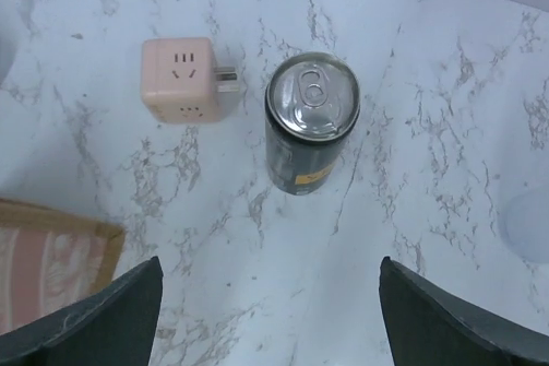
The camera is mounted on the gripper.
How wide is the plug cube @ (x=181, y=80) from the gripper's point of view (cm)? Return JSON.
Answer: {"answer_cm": 8.2}
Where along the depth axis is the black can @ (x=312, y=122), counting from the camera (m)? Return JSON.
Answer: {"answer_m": 0.240}
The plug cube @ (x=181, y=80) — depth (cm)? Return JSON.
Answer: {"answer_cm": 34.2}
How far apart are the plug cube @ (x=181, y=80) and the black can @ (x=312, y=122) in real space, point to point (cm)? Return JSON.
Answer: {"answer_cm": 15.0}
